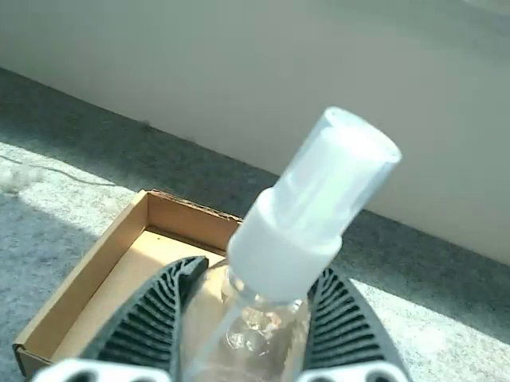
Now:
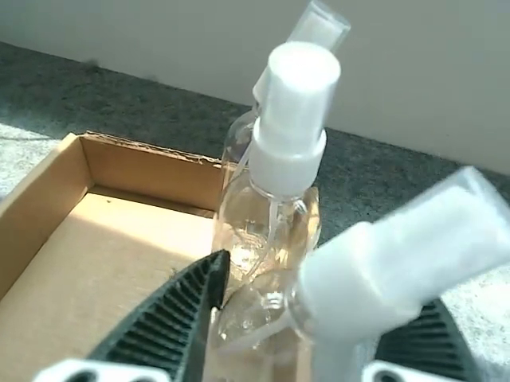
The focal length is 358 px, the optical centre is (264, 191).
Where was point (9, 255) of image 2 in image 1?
[98, 273]
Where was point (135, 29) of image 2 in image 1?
[184, 104]
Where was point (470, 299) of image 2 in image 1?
[410, 339]
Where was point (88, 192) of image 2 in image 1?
[145, 229]
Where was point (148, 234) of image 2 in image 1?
hidden
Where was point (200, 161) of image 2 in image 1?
[228, 218]
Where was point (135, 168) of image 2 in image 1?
[180, 217]
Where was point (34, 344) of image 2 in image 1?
hidden
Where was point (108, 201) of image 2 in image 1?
[158, 238]
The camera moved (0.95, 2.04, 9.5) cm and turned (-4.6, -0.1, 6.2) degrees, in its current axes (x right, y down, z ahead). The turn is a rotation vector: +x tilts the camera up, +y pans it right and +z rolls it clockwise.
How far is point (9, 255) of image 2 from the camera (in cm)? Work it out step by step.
Match in image 1: (98, 273)
Lens distortion: small
With the camera's turn undone = (98, 273) rotated by (4.6, 0.1, -6.2) degrees = (110, 260)
Shift in x = 110 - 9 = 101 px
Pixels from centre = 110 - 264 = -154 px
Depth = (focal length * move right - pixels from centre * move ahead) / shift = (358 * 0.95 - (-154) * 9.5) / 101 = (340.1 - (-1463)) / 101 = 1803.1 / 101 = 17.9 cm
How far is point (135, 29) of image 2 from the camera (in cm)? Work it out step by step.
Match in image 1: (184, 104)
Lens distortion: small
With the camera's turn undone = (184, 104) rotated by (4.6, 0.1, -6.2) degrees = (172, 82)
Shift in y = 82 - 29 = 53 px
Pixels from centre = 82 - 191 = -109 px
Depth = (focal length * move down - pixels from centre * move ahead) / shift = (358 * 2.04 - (-109) * 9.5) / 53 = (730.32 - (-1035.5)) / 53 = 1765.82 / 53 = 33.3 cm
